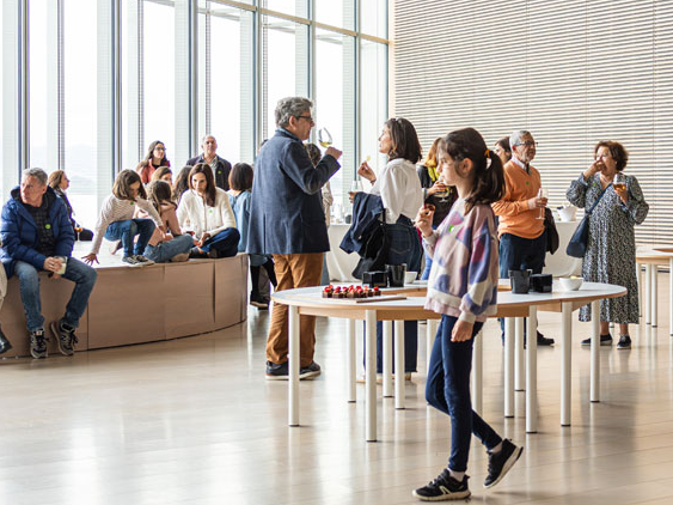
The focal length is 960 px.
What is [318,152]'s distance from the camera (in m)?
8.16

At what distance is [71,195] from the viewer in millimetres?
11093

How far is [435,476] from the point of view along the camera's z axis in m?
3.56

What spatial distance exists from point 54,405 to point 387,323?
1.73m

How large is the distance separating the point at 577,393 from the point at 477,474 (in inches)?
65.1

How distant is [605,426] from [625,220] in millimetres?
2617

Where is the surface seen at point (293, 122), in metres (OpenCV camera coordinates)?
(-0.24, -0.71, 5.24)

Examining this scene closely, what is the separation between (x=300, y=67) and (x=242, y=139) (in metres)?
1.65

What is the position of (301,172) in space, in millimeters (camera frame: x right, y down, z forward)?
(-184, -424, 5105)

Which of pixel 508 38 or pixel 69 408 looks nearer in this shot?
pixel 69 408

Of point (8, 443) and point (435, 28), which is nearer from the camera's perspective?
point (8, 443)

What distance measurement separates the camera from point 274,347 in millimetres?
5451

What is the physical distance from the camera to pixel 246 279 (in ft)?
27.1

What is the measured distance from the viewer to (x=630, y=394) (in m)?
5.05

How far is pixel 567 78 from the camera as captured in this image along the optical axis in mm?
13413

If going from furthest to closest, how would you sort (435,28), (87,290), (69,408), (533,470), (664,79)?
(435,28), (664,79), (87,290), (69,408), (533,470)

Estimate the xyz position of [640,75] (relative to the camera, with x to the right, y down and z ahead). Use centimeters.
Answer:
(403, -234, 1258)

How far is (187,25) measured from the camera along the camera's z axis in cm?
1211

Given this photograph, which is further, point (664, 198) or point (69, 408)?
point (664, 198)

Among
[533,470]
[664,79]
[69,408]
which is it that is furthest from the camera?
[664,79]

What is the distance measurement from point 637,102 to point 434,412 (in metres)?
9.14

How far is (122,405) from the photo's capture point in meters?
4.84

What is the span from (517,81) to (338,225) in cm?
492
